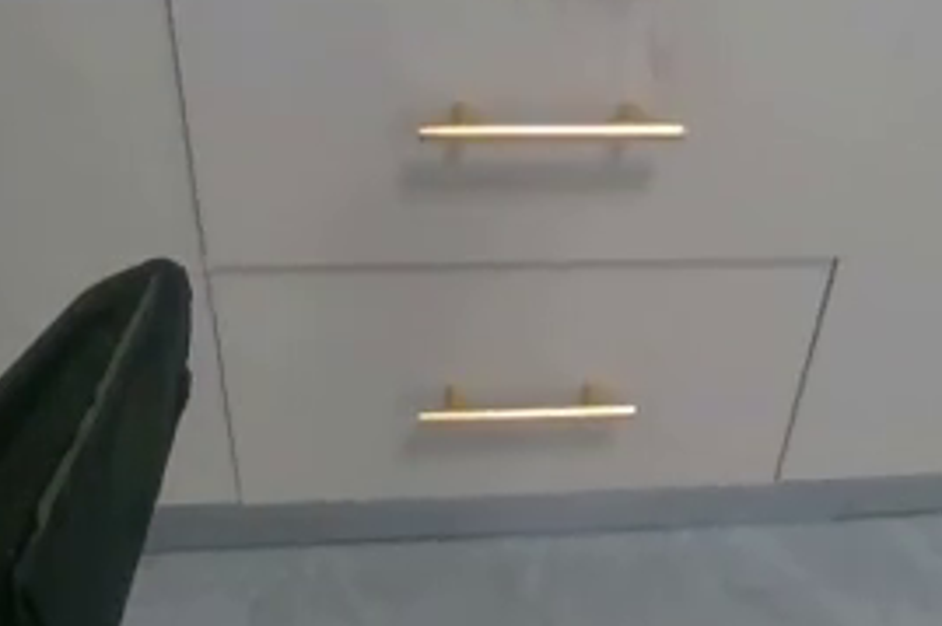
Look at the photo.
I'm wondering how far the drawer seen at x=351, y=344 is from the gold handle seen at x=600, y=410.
Somewhere around 168 millimetres.

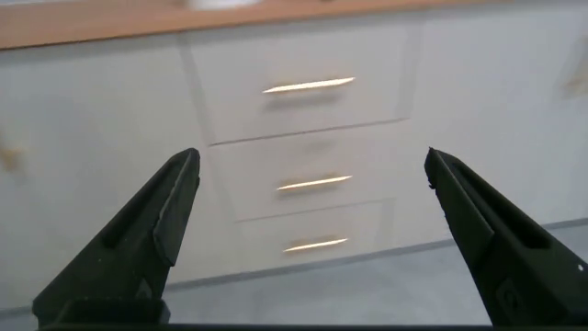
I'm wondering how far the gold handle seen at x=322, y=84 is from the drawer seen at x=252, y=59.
Somewhere around 127 millimetres.

